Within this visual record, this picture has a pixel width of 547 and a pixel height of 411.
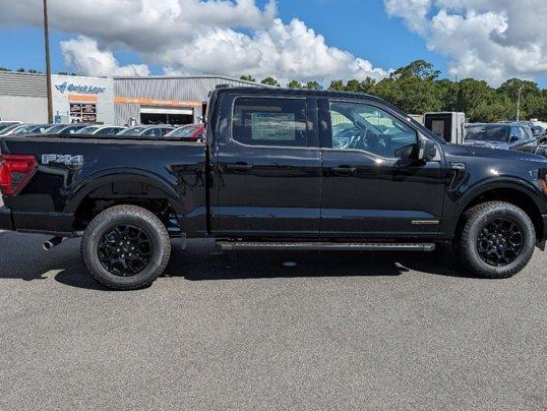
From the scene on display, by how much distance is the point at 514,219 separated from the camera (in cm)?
517

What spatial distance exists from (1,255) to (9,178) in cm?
176

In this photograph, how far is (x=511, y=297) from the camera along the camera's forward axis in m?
4.74

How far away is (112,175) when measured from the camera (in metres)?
4.69

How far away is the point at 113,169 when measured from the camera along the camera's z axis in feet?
15.3

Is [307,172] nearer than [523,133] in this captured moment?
Yes

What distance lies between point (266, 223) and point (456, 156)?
2025 mm

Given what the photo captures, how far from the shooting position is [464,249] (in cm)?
518

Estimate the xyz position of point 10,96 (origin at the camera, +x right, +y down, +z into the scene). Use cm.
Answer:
(-2204, -917, 4171)

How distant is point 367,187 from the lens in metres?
4.90

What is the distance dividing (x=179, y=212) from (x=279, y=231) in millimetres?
986

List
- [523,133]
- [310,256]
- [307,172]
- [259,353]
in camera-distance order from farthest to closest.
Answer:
1. [523,133]
2. [310,256]
3. [307,172]
4. [259,353]

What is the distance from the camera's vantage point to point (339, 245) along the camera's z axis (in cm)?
488

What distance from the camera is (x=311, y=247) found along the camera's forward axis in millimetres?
4862

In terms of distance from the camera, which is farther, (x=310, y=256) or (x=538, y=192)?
(x=310, y=256)

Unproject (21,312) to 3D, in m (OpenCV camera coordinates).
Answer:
(-2.13, 0.91, 4.26)

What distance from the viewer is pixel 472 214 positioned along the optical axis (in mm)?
5173

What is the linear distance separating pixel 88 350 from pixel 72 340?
240 mm

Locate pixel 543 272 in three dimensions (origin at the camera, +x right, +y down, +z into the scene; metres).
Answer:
(2.98, 0.73, 5.56)

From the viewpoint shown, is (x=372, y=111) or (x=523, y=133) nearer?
(x=372, y=111)

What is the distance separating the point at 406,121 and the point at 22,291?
407 centimetres

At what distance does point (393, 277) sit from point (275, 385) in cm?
257

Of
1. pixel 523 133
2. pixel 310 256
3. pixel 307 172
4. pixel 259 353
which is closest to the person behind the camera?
pixel 259 353
